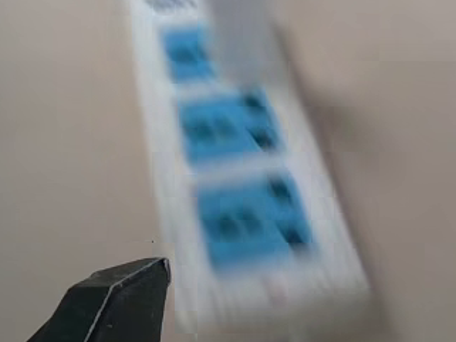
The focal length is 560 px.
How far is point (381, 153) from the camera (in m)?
0.234
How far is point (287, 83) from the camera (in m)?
0.217
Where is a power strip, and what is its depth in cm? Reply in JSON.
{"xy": [267, 276], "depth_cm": 16.8}
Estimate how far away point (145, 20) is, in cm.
22.9
